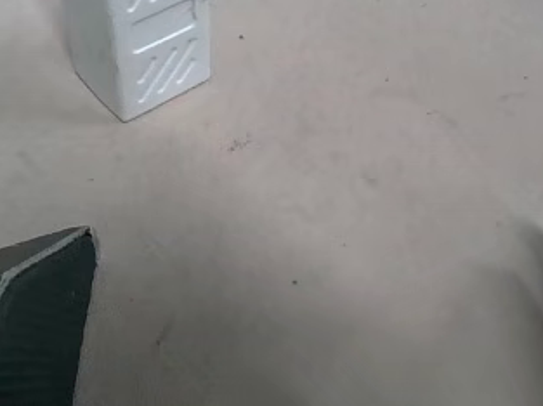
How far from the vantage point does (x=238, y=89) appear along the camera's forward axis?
0.133 metres

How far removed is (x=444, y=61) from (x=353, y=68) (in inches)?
0.76

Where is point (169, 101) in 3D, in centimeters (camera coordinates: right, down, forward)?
(-1.9, -1.9, 13.1)

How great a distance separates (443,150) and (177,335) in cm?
5.9

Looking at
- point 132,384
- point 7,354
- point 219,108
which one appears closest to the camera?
point 7,354

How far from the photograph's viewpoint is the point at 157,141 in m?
0.125

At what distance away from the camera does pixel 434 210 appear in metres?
0.117

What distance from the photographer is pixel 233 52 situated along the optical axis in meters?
0.139

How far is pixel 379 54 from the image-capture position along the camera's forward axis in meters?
0.140

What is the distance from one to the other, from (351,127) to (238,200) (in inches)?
1.05

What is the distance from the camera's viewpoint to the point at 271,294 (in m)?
0.106

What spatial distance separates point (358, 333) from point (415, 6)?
81 millimetres

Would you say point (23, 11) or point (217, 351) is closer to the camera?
point (217, 351)

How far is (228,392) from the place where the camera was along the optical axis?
9.7cm

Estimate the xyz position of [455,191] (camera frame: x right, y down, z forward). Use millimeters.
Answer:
(32, -2, 119)

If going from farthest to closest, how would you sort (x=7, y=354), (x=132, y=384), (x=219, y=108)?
(x=219, y=108) → (x=132, y=384) → (x=7, y=354)

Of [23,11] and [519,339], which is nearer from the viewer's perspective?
[519,339]

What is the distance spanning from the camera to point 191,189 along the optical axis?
0.119m

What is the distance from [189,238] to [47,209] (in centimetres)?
2.5

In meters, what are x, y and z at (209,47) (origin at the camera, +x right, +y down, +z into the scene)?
(-0.012, -0.029, 0.127)

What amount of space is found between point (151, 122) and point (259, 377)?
0.054 m

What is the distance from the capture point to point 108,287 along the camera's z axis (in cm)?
10.7

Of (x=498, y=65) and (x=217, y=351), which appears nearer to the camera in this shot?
(x=217, y=351)
